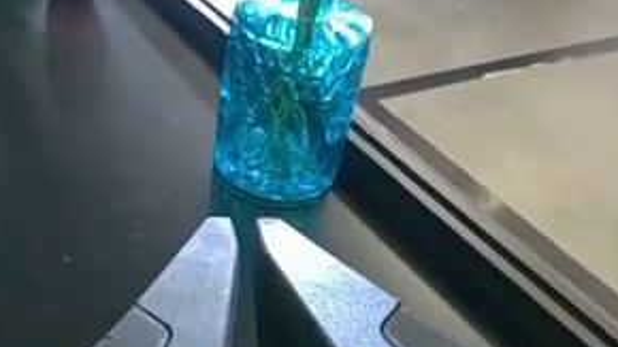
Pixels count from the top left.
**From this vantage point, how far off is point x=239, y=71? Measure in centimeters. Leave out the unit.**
30.6

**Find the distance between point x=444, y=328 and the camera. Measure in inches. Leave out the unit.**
11.6

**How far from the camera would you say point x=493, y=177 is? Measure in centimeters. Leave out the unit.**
187.4

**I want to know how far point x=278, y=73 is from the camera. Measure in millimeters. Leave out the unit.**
297

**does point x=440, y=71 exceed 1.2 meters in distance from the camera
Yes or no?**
yes

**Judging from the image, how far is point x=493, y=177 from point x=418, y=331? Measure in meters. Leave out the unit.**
1.855

